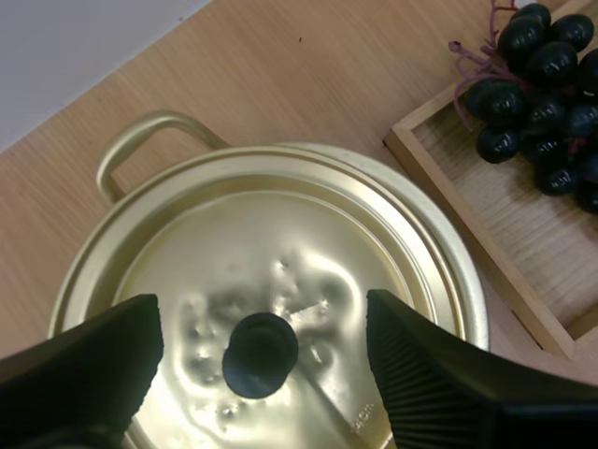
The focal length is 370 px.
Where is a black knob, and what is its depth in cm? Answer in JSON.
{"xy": [260, 353], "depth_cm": 12.5}
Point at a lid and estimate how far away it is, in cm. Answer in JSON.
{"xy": [308, 253], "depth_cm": 15.8}
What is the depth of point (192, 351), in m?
0.154
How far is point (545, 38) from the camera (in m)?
0.182
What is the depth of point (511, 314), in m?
0.219
